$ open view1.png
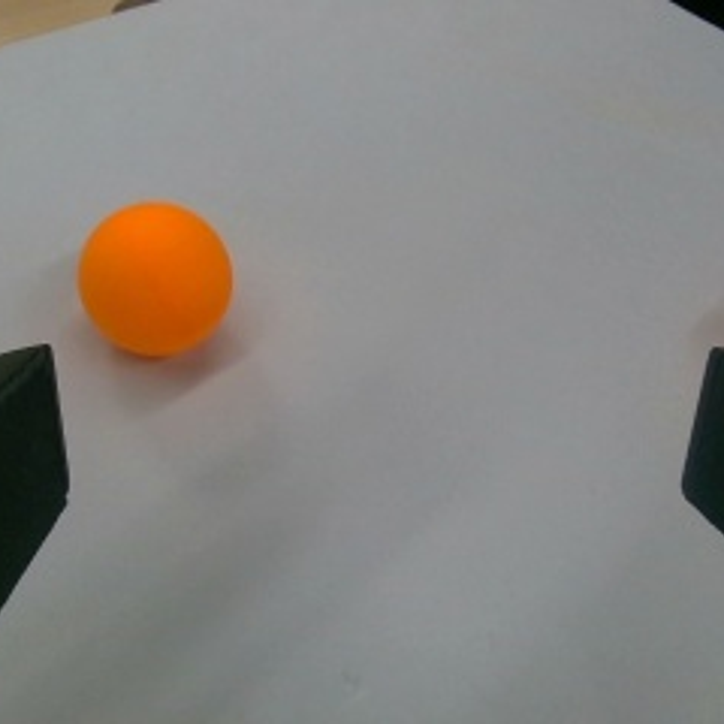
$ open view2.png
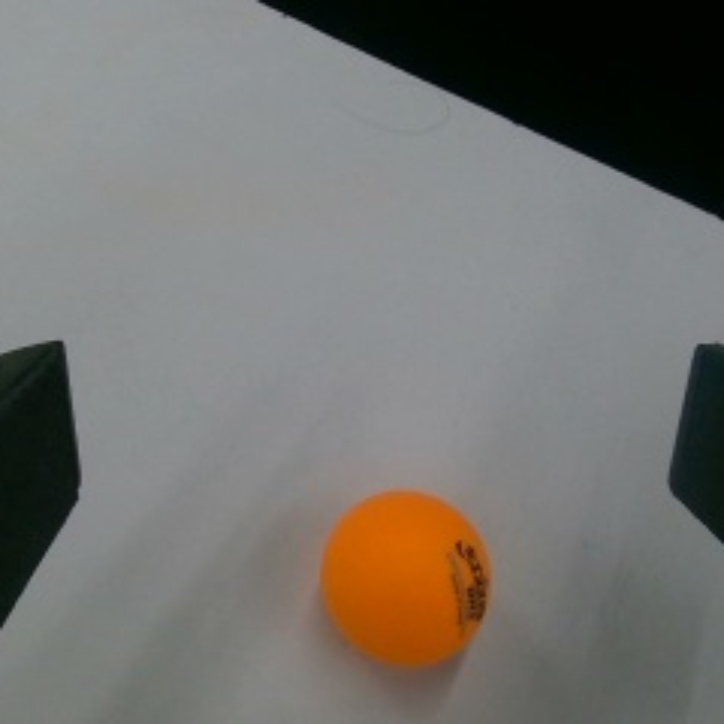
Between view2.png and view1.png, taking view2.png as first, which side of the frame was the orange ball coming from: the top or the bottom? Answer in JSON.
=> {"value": "the bottom"}
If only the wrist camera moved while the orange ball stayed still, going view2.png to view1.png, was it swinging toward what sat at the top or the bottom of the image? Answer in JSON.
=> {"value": "the bottom"}
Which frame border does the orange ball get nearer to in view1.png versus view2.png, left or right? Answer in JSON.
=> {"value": "left"}
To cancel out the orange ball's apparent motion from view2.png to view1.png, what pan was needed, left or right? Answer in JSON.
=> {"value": "left"}
